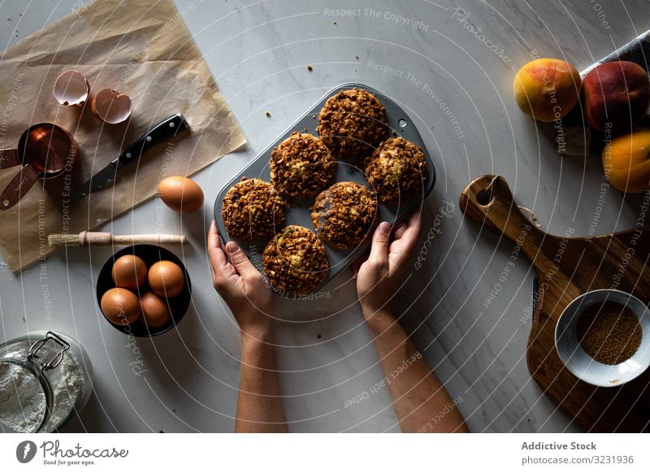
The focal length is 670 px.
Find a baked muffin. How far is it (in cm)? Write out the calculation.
Position in the image: (295, 261)
Endpoints: (288, 226), (302, 295)
Size in pixels = √((302 − 288)² + (295 − 226)²) = 70 px
True size ≈ 8.6 cm
Depth = focal length × true size ÷ size in pixels = 670 × 8.6 ÷ 70 = 82.3 cm
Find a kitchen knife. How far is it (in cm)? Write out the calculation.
Position in the image: (132, 154)
Endpoints: (70, 201), (183, 117)
Size in pixels = √((183 − 70)² + (201 − 117)²) = 141 px
True size ≈ 17.8 cm
Depth = focal length × true size ÷ size in pixels = 670 × 17.8 ÷ 141 = 84.6 cm
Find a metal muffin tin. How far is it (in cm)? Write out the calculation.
Position in the image: (341, 174)
Endpoints: (224, 242), (416, 128)
Size in pixels = √((416 − 224)² + (242 − 128)²) = 223 px
True size ≈ 27.6 cm
Depth = focal length × true size ÷ size in pixels = 670 × 27.6 ÷ 223 = 82.9 cm
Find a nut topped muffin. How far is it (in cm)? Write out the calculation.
Position in the image: (352, 123)
Endpoints: (325, 144), (379, 101)
Size in pixels = √((379 − 325)² + (144 − 101)²) = 69 px
True size ≈ 8.3 cm
Depth = focal length × true size ÷ size in pixels = 670 × 8.3 ÷ 69 = 80.6 cm
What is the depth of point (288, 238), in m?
0.818
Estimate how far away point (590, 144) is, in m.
0.854
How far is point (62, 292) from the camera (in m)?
0.867
